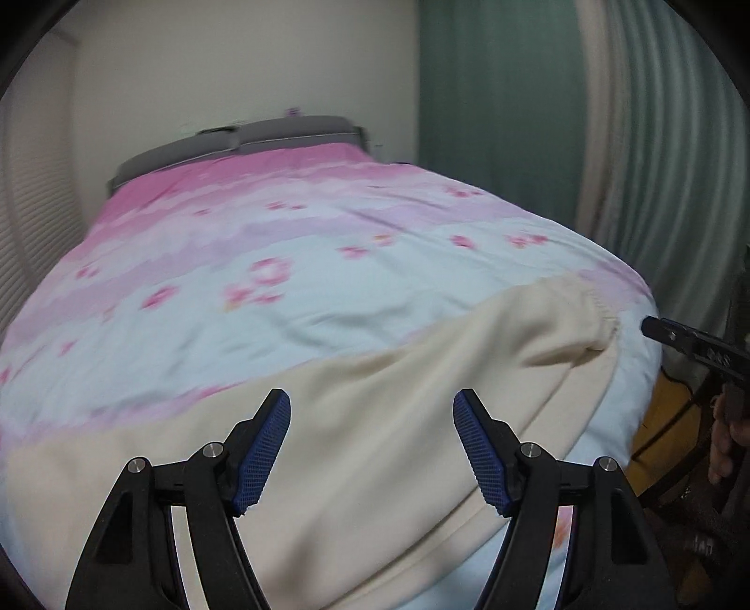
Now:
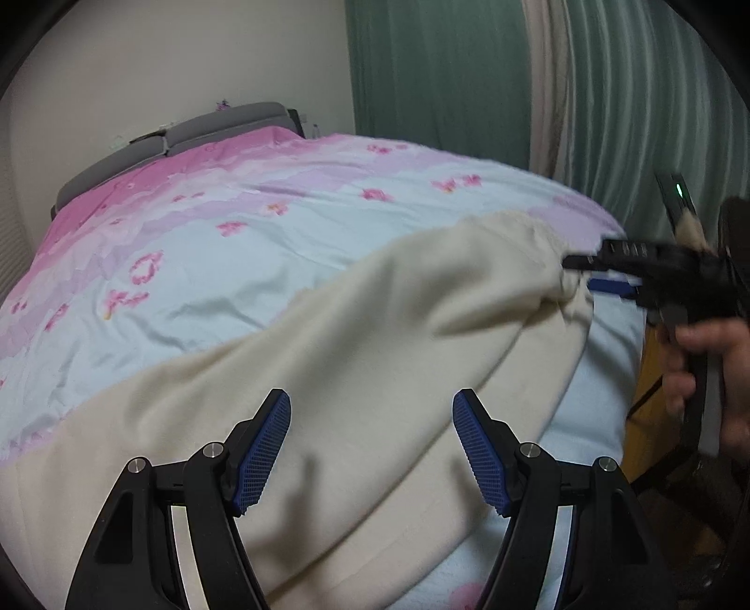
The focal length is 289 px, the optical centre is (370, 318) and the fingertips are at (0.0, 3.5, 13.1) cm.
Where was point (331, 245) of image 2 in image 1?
[441, 284]
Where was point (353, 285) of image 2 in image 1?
[478, 326]
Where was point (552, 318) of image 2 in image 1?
[592, 361]
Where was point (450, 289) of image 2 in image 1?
[533, 336]
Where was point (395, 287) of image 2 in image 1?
[505, 332]
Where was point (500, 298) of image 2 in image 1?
[560, 344]
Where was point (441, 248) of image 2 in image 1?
[532, 305]
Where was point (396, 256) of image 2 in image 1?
[505, 308]
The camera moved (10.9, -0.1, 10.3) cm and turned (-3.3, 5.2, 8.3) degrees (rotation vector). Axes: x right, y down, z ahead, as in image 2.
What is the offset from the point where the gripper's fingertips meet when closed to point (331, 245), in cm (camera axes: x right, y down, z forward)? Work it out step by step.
Same point in image 1: (441, 284)
Lens distortion: small
Corrected for the turn = (441, 284) rotated by (3.3, -5.2, -8.3) degrees = (408, 260)
Parallax in x = 408 - 331 = 77 px
Pixels from centre = 408 - 370 = 38 px
Depth = (focal length * move right - pixels from centre * move ahead) / parallax = (289 * 10.9 - 38 * 10.3) / 77 = (3150.1 - 391.4) / 77 = 2758.7 / 77 = 35.8 cm
Right of the camera ~ -5.0 cm
Down from the camera ~ -9.3 cm
Offset = (right, down, depth) - fingertips = (-5.0, -9.3, 35.8) - (0.0, 3.5, 13.1) = (-5.0, -12.8, 22.7) cm
Between the fingers? no
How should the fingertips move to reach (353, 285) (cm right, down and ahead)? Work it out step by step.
Same point in image 1: (478, 326)
Lens distortion: too large to triangulate
Depth by eye ~ 21.7 cm
Right of the camera = (x - centre x) * depth / focal length = (353 - 370) * 21.7 / 289 = -1.3 cm
Down from the camera = (y - centre y) * depth / focal length = (285 - 318) * 21.7 / 289 = -2.5 cm
Offset = (right, down, depth) - fingertips = (-1.3, -2.5, 21.7) - (0.0, 3.5, 13.1) = (-1.3, -6.0, 8.6) cm
Between the fingers? no
